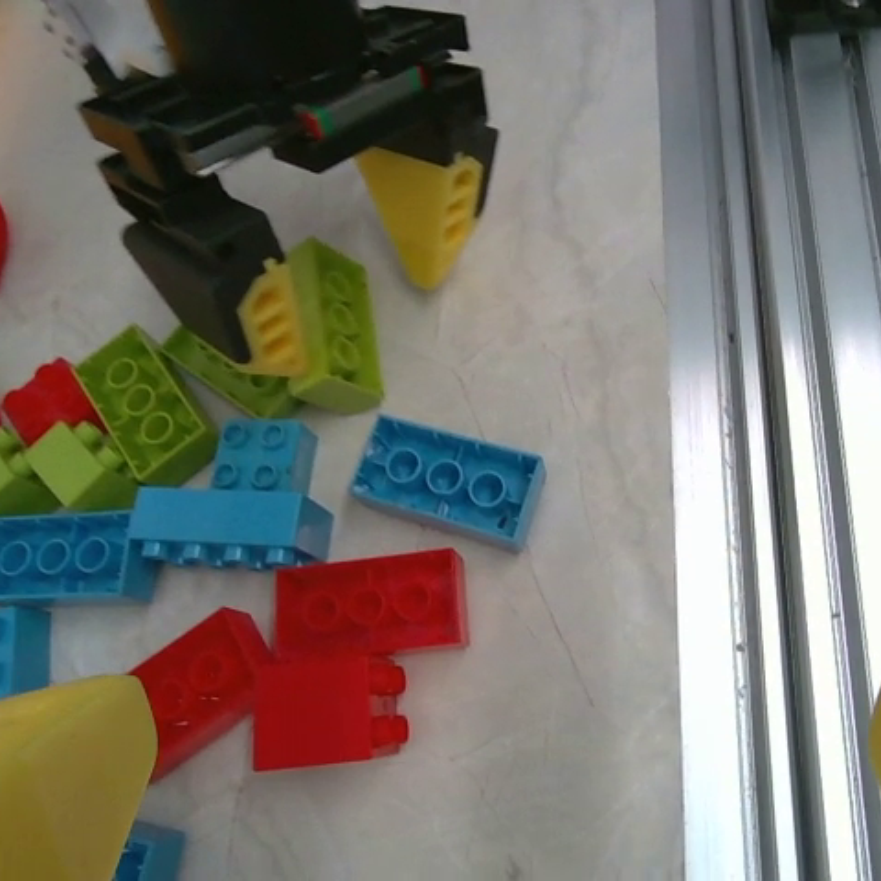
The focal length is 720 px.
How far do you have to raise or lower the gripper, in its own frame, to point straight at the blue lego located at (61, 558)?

down: 8.7 cm

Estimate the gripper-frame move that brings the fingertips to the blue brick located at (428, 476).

left: 2.7 cm, then down: 5.0 cm, then forward: 15.5 cm

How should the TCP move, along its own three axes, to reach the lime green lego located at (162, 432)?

left: 13.7 cm, then down: 4.9 cm, then forward: 19.1 cm

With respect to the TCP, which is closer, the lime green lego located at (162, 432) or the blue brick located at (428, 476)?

blue brick

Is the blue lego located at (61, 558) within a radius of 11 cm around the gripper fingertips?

no

